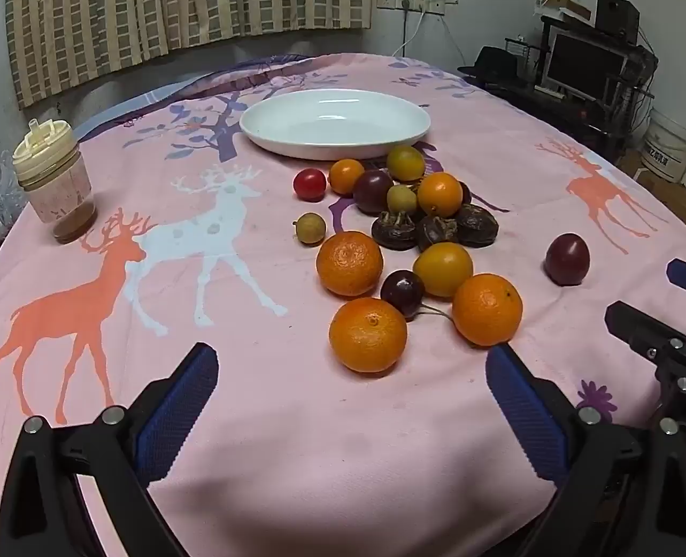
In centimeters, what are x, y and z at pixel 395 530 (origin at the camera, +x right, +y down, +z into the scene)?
(2.2, 11.3, 11.4)

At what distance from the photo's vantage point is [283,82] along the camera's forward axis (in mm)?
644

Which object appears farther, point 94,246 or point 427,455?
point 94,246

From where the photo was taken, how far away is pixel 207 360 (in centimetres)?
10.2

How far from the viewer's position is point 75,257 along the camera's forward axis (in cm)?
24.7

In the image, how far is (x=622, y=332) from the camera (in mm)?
118

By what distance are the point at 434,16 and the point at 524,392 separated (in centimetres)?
158.2

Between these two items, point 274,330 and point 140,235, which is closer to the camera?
point 274,330

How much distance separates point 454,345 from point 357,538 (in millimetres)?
126

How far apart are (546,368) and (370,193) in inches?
7.68

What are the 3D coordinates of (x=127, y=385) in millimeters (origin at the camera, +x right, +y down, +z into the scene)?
(-136, 70, 168)

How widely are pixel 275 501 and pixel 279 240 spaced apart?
0.638 feet

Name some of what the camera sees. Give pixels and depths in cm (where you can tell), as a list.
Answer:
- lidded plastic jar [53, 180]
- white oval plate [334, 123]: 43.8 cm
- white bucket [668, 143]

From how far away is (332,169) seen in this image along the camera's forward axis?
298 millimetres

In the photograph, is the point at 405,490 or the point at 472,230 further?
the point at 472,230

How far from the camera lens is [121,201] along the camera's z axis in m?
0.310

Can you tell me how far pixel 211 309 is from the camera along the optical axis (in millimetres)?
214

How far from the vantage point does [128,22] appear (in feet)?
2.137
